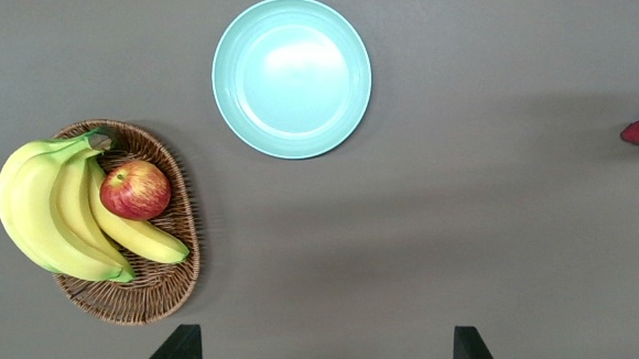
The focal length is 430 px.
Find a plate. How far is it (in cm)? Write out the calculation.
Location: (292, 74)
Edge pixels: (213, 77), (370, 77)
Span in the image = 370 - 213 = 157 px
True span ≈ 19.6 cm
Distance = focal length × true span / span in the image = 430 × 19.6 / 157 = 53.7 cm
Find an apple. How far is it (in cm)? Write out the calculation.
Location: (136, 189)
Edge pixels: (135, 160), (135, 219)
Span in the image = 219 - 160 = 59 px
True span ≈ 7.3 cm
Distance = focal length × true span / span in the image = 430 × 7.3 / 59 = 53.2 cm
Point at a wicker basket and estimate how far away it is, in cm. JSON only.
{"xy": [160, 289], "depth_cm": 58.7}
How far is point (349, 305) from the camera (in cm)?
60.1
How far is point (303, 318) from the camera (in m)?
0.605
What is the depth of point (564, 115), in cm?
55.5
